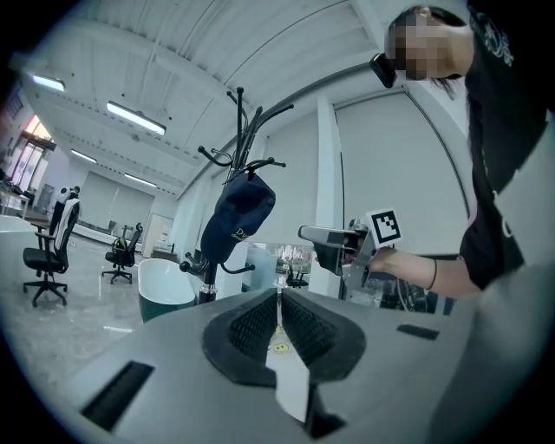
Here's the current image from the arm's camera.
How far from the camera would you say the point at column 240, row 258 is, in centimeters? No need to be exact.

~123 centimeters

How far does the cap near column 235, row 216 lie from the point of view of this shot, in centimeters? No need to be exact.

~30 centimeters

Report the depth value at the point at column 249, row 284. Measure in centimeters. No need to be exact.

~158 centimeters

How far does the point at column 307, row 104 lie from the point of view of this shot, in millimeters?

~1156 millimeters

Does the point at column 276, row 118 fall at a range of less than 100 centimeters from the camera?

no

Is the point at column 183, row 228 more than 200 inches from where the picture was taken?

no

